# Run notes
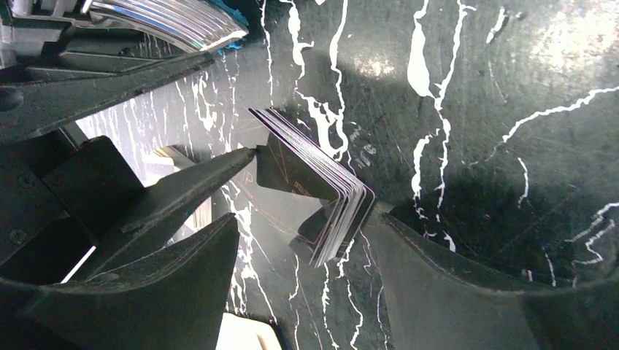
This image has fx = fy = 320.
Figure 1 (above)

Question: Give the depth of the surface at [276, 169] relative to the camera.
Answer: around 176 mm

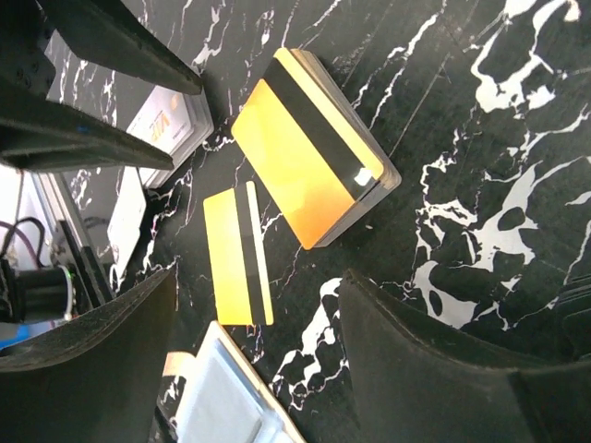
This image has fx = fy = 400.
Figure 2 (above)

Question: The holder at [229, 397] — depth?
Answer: around 241 mm

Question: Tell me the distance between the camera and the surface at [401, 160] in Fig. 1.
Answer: around 138 mm

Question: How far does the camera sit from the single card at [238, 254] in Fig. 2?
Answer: around 250 mm

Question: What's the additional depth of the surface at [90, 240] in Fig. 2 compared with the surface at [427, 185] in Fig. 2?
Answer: around 265 mm

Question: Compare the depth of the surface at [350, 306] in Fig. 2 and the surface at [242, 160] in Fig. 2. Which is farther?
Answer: the surface at [242, 160] in Fig. 2

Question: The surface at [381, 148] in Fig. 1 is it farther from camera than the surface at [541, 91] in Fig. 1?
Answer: yes

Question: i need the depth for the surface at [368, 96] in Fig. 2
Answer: around 185 mm

